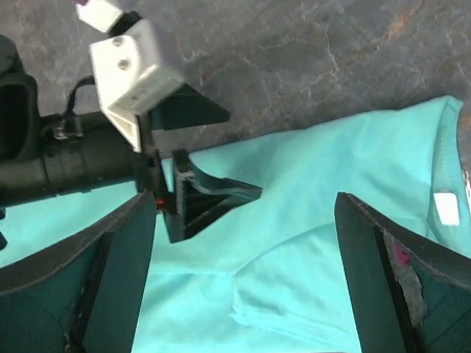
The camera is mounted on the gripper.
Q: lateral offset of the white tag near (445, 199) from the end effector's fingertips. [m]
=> 0.16 meters to the right
